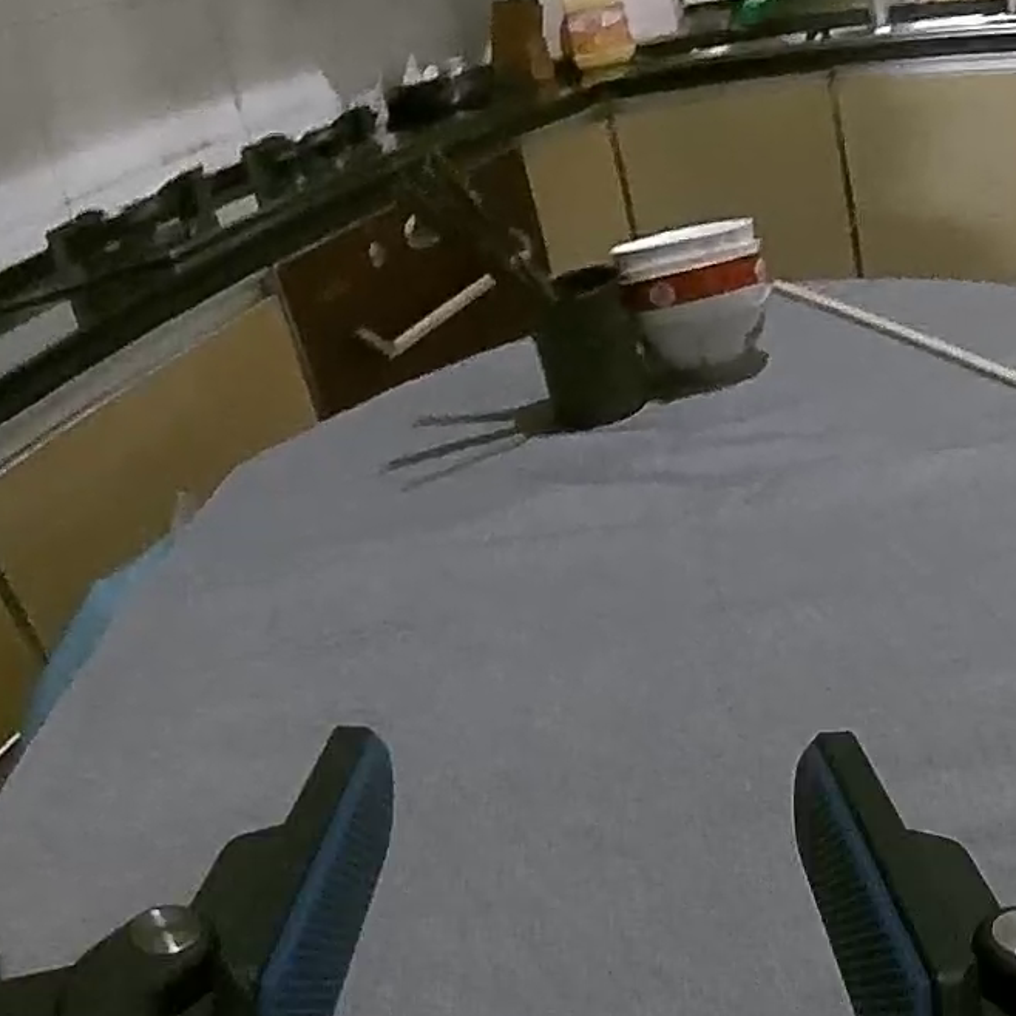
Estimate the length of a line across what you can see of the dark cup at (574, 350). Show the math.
Physical size ≈ 7.5 cm
Opposite edges: (538, 360), (637, 334)
Size in the image = √((637 − 538)² + (360 − 334)²) = 102 px
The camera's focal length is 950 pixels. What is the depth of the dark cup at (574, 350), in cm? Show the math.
Distance = focal length × physical size ÷ size in the image = 950 × 7.5 ÷ 102 = 69.9 cm
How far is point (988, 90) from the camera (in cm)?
139.5
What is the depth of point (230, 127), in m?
1.562
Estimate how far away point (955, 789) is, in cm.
33.5
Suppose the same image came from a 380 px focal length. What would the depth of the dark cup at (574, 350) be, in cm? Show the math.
Distance = focal length × physical size ÷ size in the image = 380 × 7.5 ÷ 102 = 27.9 cm
